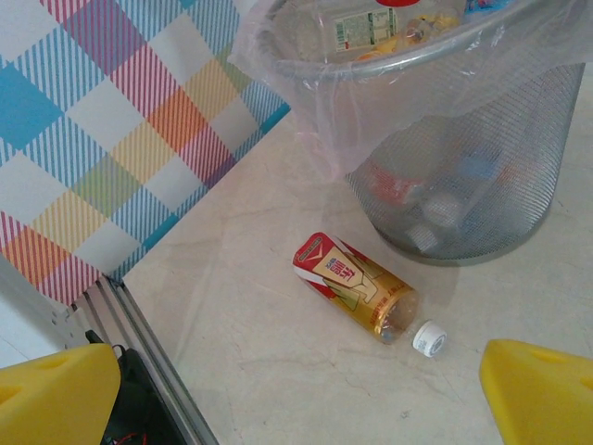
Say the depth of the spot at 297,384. It's roughly 408 millimeters from the lens.
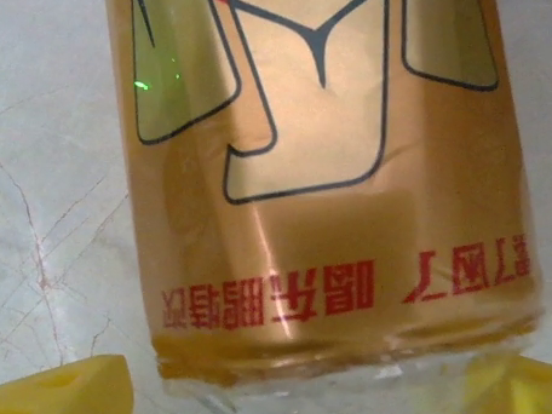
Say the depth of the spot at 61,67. It's roughly 128 millimeters from the lens.
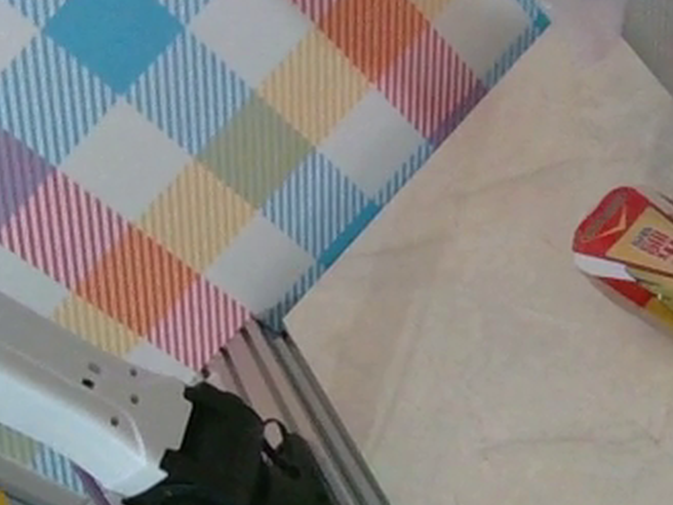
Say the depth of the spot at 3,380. It's roughly 443 millimeters from the lens.
